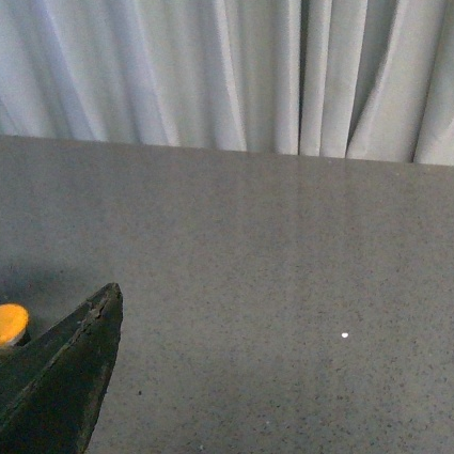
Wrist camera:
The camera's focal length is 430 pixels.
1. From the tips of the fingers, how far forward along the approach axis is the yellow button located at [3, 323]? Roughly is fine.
15 centimeters
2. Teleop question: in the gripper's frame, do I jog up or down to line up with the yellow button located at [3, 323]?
down
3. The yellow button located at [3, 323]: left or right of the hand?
left
